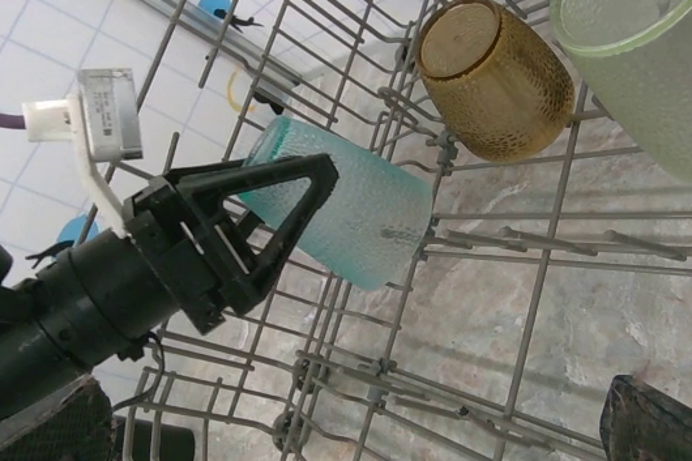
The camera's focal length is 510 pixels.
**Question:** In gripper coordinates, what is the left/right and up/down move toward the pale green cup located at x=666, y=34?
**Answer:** right by 3.9 inches; up by 2.2 inches

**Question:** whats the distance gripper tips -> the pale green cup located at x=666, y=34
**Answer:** approx. 6.0 inches

